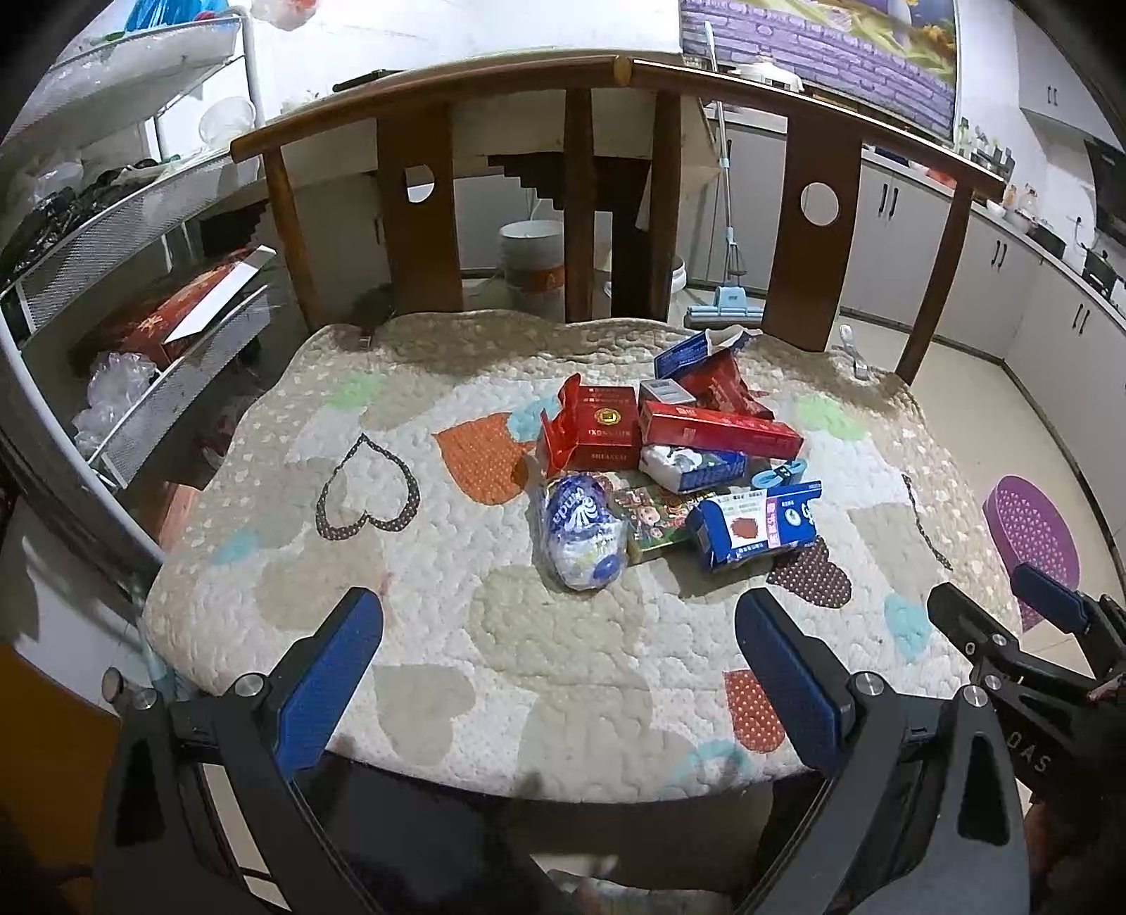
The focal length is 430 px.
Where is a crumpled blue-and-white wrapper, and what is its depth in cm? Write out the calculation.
Position in the image: (583, 532)
Edges: (542, 532), (627, 532)
Apparent span = 627 - 542 = 85 px
True span ≈ 5.8 cm
Distance from the camera = focal length × true span / apparent span = 430 × 5.8 / 85 = 29.3 cm
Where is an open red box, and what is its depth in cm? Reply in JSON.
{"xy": [592, 431], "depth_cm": 36.2}
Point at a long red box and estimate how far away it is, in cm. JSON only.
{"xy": [718, 428], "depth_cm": 32.6}
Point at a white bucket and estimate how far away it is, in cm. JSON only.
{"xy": [532, 250], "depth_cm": 132.8}
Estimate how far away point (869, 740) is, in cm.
4.8
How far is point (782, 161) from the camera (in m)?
1.139
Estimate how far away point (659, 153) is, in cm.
34.2
